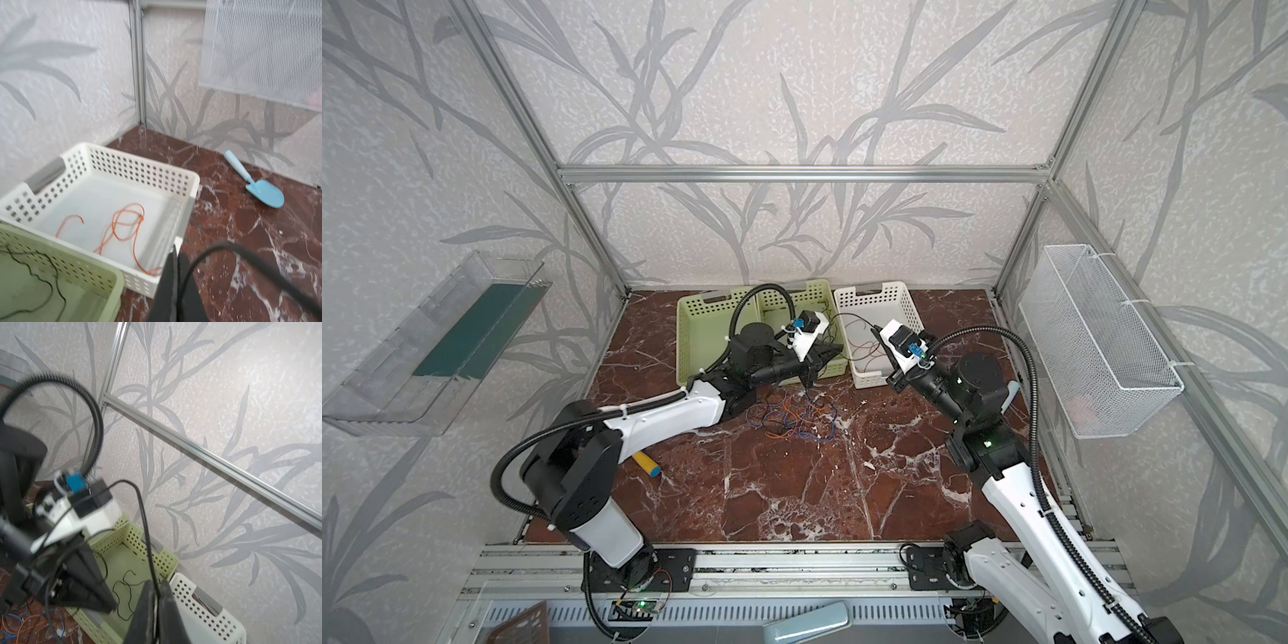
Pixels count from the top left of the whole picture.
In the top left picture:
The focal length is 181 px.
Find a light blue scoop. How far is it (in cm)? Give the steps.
Position in the image: (266, 192)
Endpoints: (228, 162), (282, 205)
Span in the image = √((282 − 228)² + (205 − 162)²) = 69 px
Physical span ≈ 17.7 cm
Distance = focal length × physical span / span in the image = 181 × 17.7 / 69 = 46.4 cm
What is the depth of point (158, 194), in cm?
43.4
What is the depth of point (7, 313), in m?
0.249
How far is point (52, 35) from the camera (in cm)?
39.9
